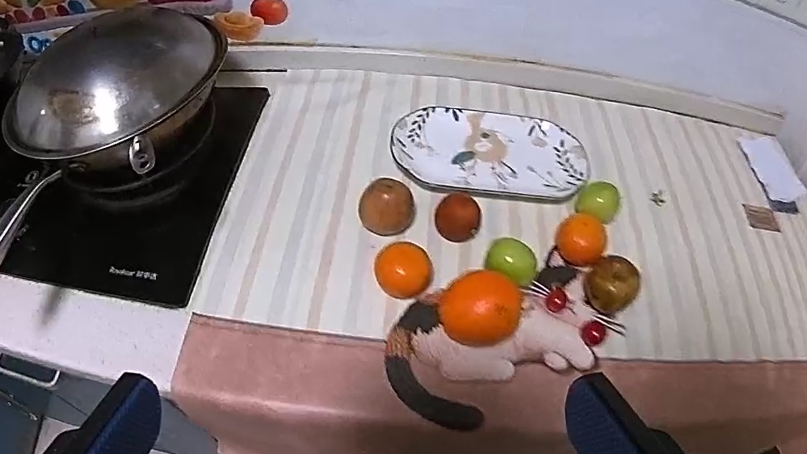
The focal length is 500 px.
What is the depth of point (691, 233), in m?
0.58
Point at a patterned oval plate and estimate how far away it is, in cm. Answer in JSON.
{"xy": [448, 148], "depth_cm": 66.7}
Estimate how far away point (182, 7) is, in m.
0.73
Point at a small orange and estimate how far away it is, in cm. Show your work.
Pixel: (404, 268)
Edge pixels: (374, 270), (431, 270)
Size in pixels = 431 - 374 = 57 px
Real size ≈ 6.0 cm
Distance = focal length · real size / size in pixels = 500 · 6.0 / 57 = 52.6 cm
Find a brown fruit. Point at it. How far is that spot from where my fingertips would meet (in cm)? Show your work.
Where the fingertips would meet: pixel (360, 361), depth ≈ 13.1 cm
Brown fruit: pixel (386, 210), depth ≈ 55.6 cm
Ahead = object depth - fingertip depth = 55.6 - 13.1 = 42.5 cm
Right of the fingertips ≈ 2.9 cm
Down from the fingertips ≈ -5.9 cm
Straight-line distance = √(ahead² + right² + down²) = √(42.5² + 2.9² + (-5.9)²) = 43.0 cm
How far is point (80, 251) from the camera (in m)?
0.57
